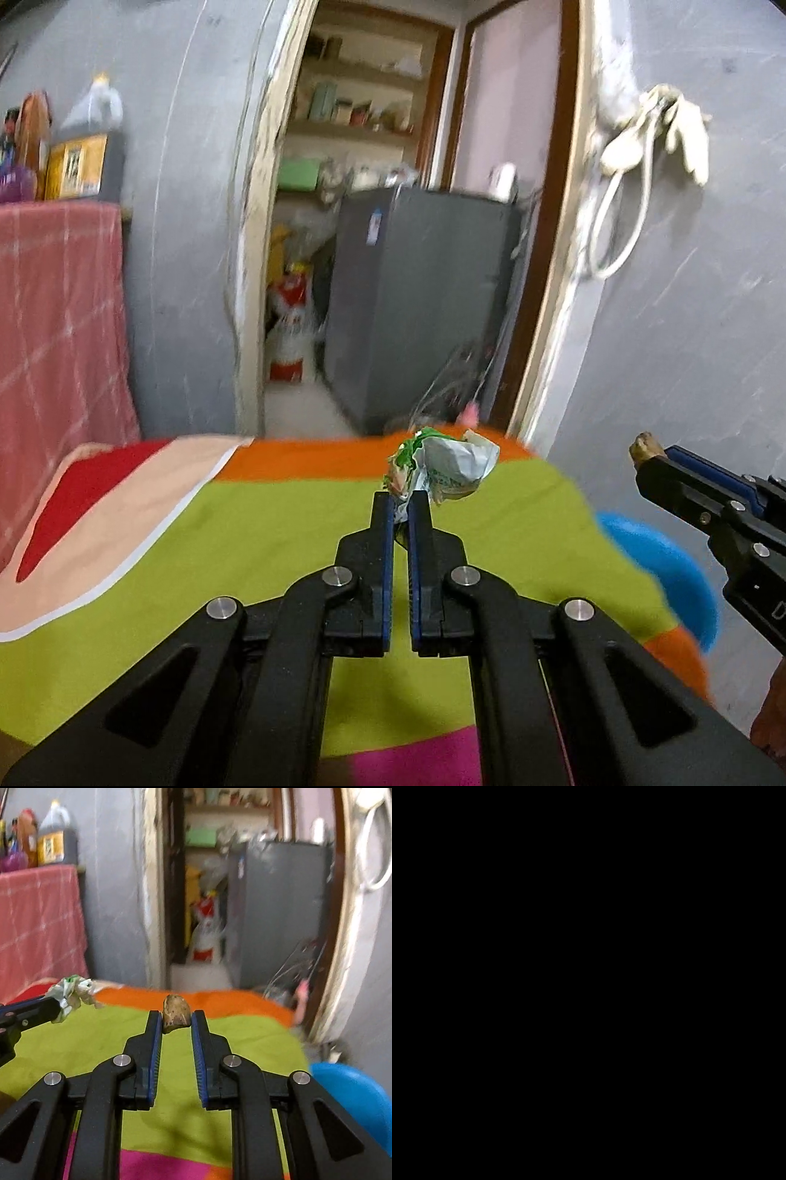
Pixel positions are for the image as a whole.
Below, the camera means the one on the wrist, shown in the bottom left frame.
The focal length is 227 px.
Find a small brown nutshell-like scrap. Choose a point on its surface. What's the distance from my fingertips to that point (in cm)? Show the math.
Where the fingertips would meet: pixel (174, 1020), depth: about 12.9 cm
Small brown nutshell-like scrap: pixel (174, 1012), depth: about 11.9 cm
Ahead = object depth - fingertip depth = 11.9 - 12.9 = -1.0 cm
Right of the fingertips: about 0.0 cm
Down from the fingertips: about -0.8 cm
Distance = sqrt(ahead^2 + right^2 + down^2) = sqrt((-1.0)^2 + 0.0^2 + (-0.8)^2) = 1.3 cm
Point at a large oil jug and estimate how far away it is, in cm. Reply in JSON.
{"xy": [56, 838], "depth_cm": 57.2}
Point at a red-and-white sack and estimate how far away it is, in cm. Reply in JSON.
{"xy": [206, 934], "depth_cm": 162.0}
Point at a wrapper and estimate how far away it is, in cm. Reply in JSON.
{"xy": [74, 992], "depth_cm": 16.5}
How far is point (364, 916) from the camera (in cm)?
58.3
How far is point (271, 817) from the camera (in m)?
1.542
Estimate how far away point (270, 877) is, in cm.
94.0
